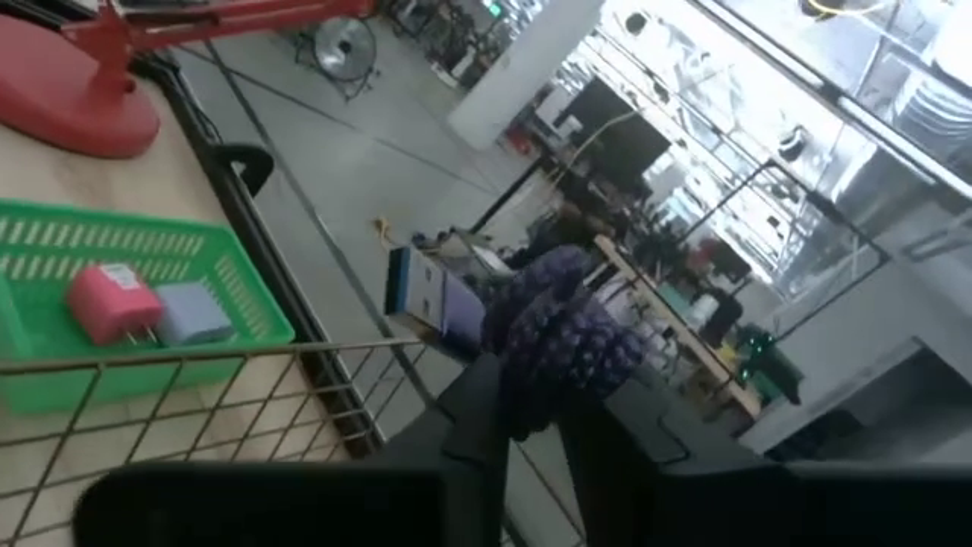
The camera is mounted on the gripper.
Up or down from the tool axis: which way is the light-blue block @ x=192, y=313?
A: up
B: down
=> B
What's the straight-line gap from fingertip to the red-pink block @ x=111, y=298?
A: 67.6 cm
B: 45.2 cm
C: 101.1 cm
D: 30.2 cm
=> D
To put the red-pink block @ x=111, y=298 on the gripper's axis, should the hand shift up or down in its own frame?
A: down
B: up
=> A
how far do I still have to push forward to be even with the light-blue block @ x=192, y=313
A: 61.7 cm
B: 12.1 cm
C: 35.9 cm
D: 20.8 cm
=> D
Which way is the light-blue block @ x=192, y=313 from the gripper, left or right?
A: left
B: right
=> A
